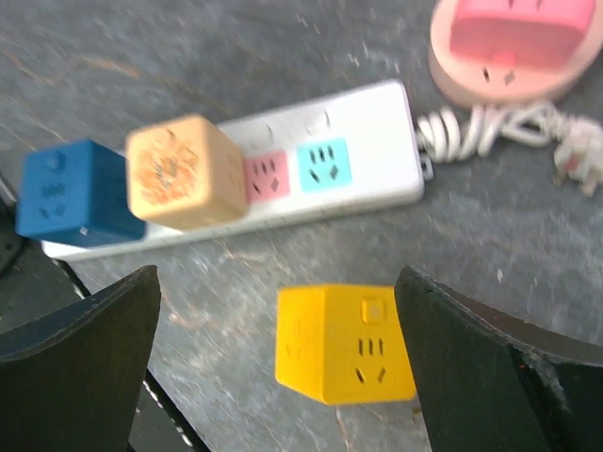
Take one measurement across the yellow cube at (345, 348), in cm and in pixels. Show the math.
True size ≈ 5.8 cm
Opposite edges: (345, 284), (345, 404)
Size in pixels = 404 − 284 = 120 px
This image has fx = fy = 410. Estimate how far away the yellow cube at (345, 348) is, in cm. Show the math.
Depth = focal length × true size / size in pixels = 410 × 5.8 / 120 = 19.8 cm
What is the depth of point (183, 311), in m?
0.318
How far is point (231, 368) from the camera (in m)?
0.297
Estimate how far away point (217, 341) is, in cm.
30.4
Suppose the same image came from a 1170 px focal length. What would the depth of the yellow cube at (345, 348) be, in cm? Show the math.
Depth = focal length × true size / size in pixels = 1170 × 5.8 / 120 = 56.5 cm
